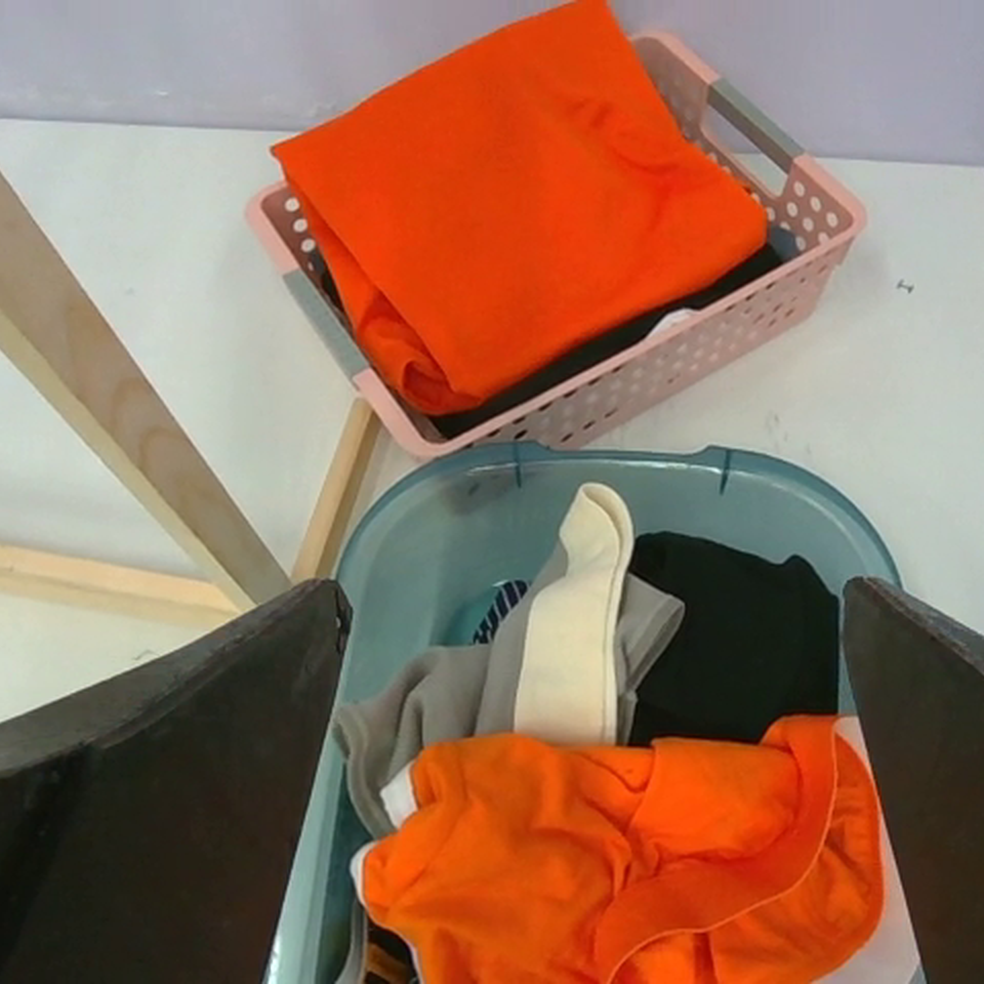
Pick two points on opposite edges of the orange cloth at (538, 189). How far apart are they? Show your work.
Physical size ≈ 21.4 cm
Edges: (341, 293), (674, 119)
Apparent size = √((674 - 341)² + (293 - 119)²) = 376 px
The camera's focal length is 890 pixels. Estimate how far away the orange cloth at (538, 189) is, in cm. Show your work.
Depth = focal length × physical size / apparent size = 890 × 21.4 / 376 = 50.7 cm
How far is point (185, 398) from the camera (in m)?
0.523
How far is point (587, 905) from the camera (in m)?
0.312
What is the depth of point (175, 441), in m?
0.292
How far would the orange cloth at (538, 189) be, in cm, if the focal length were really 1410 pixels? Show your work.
Depth = focal length × physical size / apparent size = 1410 × 21.4 / 376 = 80.2 cm
